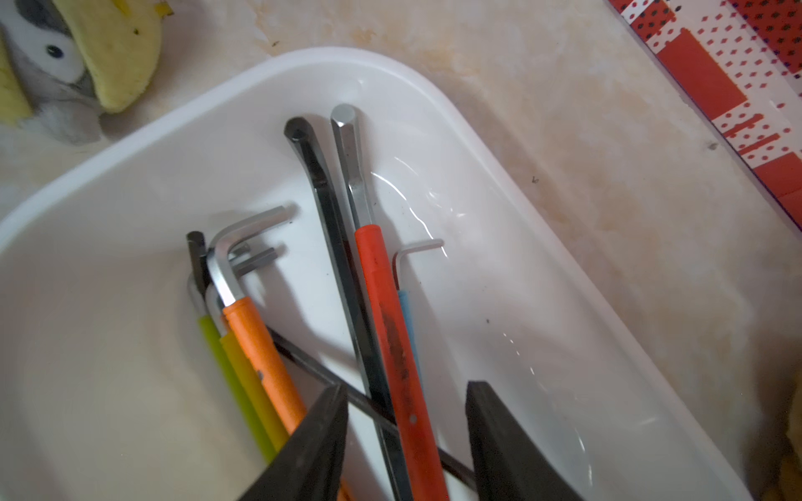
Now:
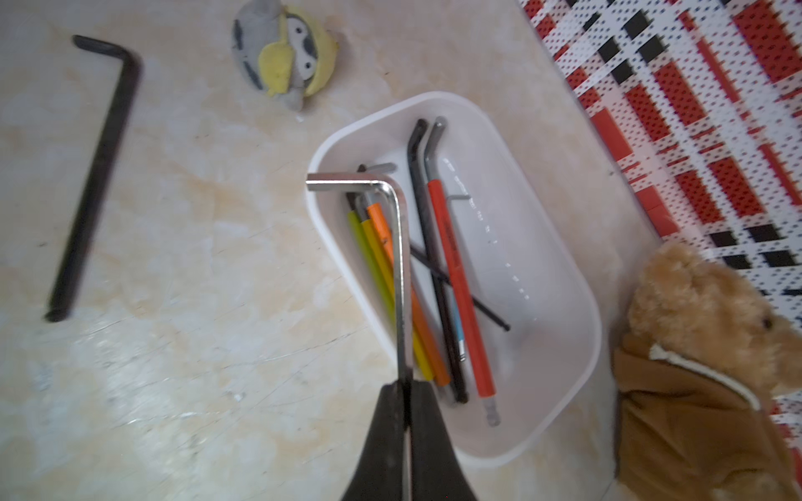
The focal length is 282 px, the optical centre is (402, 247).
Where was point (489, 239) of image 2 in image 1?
[488, 315]
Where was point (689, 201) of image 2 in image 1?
out of view
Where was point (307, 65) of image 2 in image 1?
[53, 51]
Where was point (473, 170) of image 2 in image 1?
[437, 196]
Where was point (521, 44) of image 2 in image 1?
out of view
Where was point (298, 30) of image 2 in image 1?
out of view
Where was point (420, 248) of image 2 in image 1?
[351, 358]
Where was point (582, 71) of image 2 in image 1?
out of view
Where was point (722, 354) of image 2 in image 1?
out of view
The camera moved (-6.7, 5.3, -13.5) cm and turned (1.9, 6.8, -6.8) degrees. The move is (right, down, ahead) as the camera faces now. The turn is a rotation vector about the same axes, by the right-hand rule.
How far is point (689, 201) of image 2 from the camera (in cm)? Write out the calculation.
In image 1: out of view, so can't triangulate
Depth ≈ 34.2 cm
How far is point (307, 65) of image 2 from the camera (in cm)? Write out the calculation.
In image 1: (53, 51)
Lens distortion: small, but non-square pixels can throw off triangulation
Depth ≈ 23.5 cm
